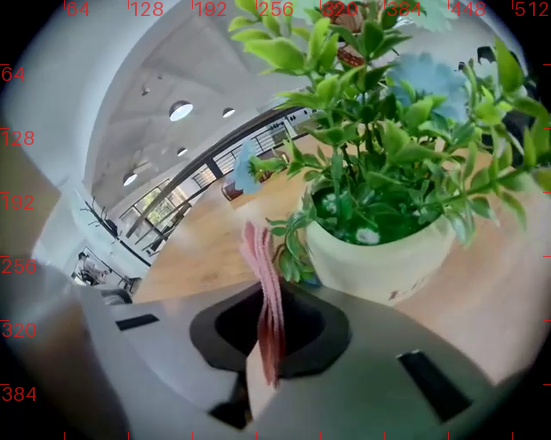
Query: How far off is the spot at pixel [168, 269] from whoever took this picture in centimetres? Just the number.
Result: 26.6
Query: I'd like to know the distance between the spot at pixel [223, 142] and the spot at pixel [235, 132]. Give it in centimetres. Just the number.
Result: 11.6
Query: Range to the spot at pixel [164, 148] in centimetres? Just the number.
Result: 376.9
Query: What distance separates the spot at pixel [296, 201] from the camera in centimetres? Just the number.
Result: 23.4
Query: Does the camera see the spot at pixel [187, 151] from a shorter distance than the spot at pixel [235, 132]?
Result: No
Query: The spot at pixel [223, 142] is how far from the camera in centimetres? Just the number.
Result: 77.4
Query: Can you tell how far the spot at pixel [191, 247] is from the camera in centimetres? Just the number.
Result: 29.3
